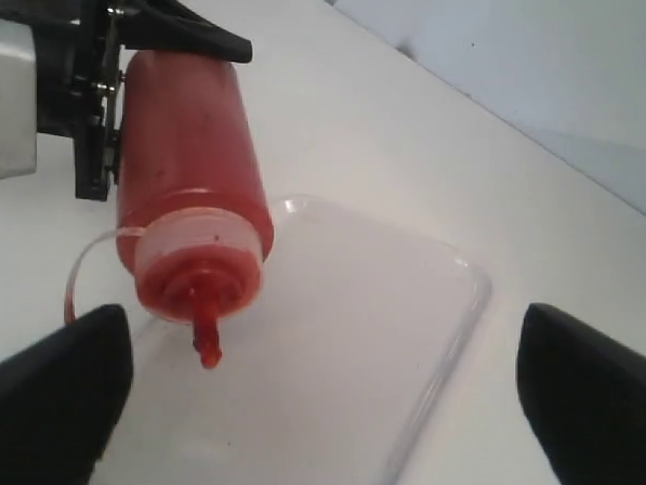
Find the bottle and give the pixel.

(187, 167)

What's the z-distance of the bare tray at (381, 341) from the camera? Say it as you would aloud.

Thirty-four centimetres

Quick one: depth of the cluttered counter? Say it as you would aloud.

Not in view

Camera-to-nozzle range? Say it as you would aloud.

Seventeen centimetres

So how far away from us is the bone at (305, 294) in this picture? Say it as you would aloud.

Not in frame

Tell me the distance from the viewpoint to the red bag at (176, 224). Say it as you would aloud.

Red bag not found

